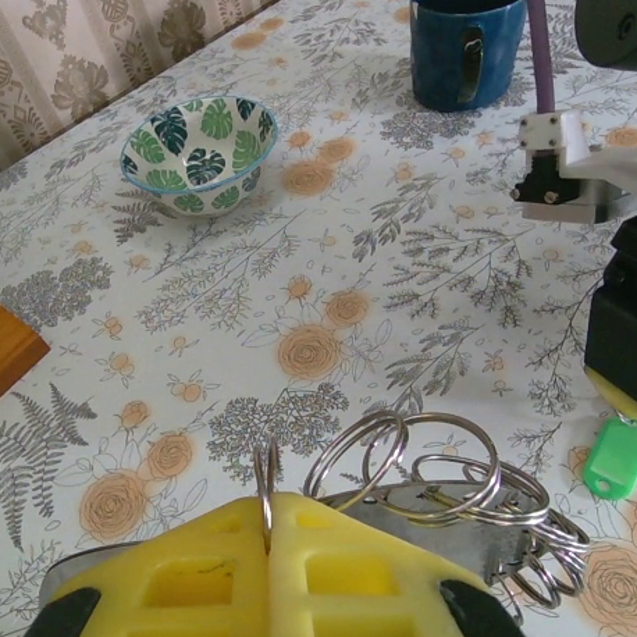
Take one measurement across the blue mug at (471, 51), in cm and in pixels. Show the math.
True size ≈ 8.1 cm
Opposite edges: (410, 51), (516, 51)
Size in pixels = 516 - 410 = 106 px
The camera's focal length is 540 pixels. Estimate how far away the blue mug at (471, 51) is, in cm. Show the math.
Depth = focal length × true size / size in pixels = 540 × 8.1 / 106 = 41.3 cm
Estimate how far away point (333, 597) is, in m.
0.062
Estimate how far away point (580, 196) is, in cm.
23.8
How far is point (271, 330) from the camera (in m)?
0.361
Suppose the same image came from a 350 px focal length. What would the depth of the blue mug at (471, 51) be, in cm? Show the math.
Depth = focal length × true size / size in pixels = 350 × 8.1 / 106 = 26.7 cm
